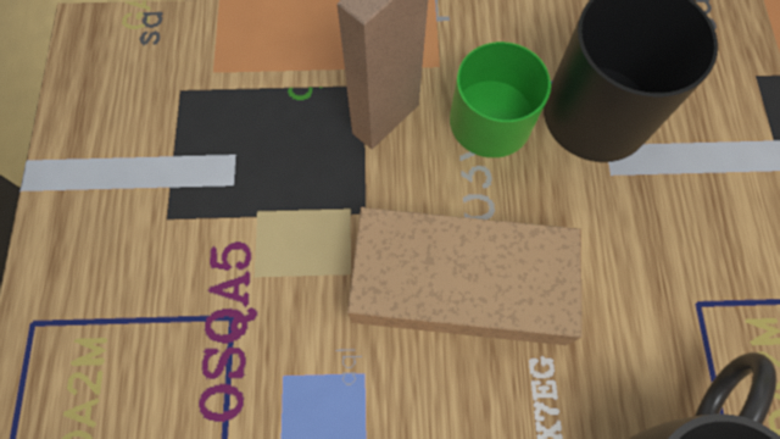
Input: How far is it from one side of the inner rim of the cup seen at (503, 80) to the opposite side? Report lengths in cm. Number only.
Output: 5.3
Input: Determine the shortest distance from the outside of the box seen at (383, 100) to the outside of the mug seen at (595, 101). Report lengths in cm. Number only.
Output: 8.2
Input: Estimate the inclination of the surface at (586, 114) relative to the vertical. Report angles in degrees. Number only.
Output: 1
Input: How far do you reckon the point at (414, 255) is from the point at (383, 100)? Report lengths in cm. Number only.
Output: 9.2
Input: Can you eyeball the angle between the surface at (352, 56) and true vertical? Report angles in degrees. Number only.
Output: 0
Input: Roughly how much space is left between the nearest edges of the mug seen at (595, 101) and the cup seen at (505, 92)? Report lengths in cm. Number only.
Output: 0.7
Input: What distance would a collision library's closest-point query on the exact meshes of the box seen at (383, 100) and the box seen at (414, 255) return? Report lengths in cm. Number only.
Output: 5.2
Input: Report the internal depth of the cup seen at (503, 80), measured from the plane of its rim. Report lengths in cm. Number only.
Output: 4.1
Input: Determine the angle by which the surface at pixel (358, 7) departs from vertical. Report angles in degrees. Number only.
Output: 89
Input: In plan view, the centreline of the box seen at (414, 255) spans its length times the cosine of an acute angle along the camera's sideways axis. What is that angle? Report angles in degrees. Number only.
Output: 6
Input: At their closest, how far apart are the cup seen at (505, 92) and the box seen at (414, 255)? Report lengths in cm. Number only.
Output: 5.4
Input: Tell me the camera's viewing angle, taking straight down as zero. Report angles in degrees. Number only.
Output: 20
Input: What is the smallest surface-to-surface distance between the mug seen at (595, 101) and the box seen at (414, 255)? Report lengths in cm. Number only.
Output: 6.0
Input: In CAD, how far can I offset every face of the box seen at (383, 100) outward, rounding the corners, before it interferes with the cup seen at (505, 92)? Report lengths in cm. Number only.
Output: 2.1
